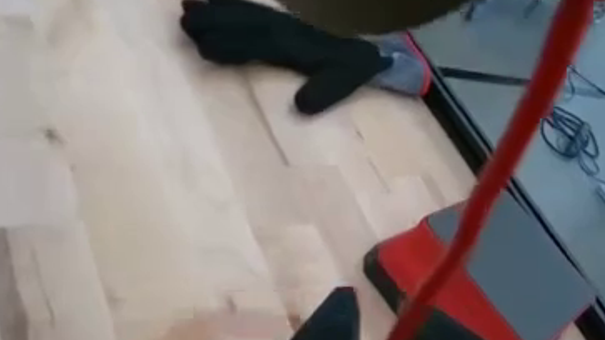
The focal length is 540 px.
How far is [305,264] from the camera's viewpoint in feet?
1.025

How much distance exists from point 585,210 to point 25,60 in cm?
222.0

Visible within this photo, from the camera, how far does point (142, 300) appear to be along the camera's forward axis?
25.6 centimetres

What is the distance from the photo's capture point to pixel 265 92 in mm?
408

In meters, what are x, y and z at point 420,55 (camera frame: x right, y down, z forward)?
(0.109, -0.104, 0.504)

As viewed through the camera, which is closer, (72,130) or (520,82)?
(72,130)

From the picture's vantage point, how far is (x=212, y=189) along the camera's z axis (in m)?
0.322

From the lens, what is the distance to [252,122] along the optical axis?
0.379m

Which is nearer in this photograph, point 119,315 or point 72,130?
point 119,315

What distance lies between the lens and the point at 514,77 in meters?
2.645

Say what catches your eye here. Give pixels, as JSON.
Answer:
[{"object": "thin red cord", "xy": [494, 194]}]

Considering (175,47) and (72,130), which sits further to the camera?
(175,47)

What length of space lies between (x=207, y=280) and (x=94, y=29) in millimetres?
198

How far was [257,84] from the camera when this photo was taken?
410 mm

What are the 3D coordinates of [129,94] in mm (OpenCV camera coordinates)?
(-107, -46, 346)

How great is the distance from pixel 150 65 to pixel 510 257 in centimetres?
26.2

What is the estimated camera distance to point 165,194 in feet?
0.999

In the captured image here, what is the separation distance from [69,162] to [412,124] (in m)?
0.283
